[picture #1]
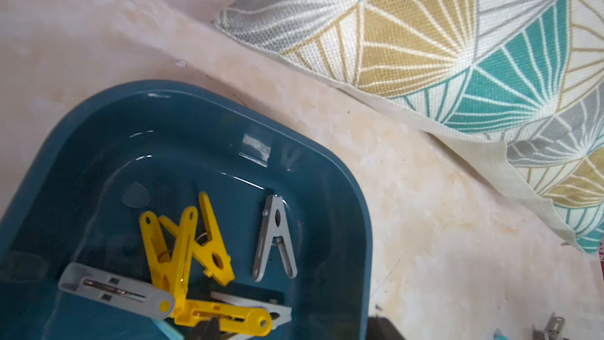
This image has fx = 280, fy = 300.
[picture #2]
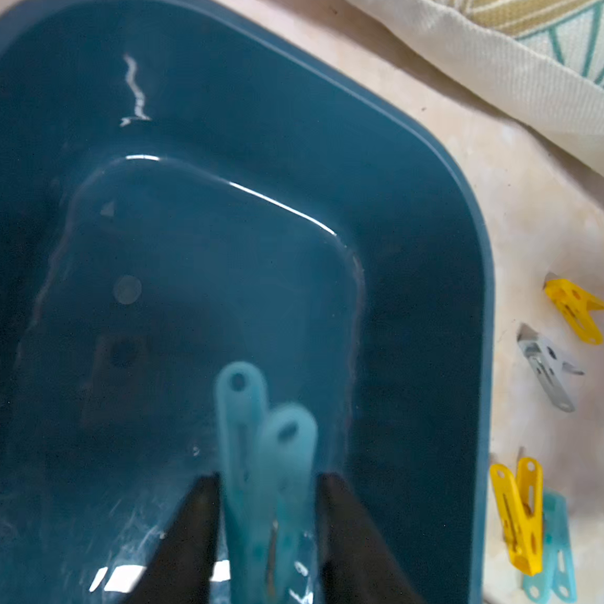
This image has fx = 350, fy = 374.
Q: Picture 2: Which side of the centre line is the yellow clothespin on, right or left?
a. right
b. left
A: a. right
